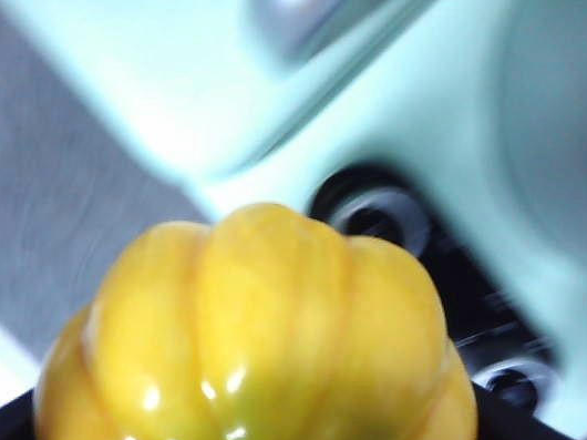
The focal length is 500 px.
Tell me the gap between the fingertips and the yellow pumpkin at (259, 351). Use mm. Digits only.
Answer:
55
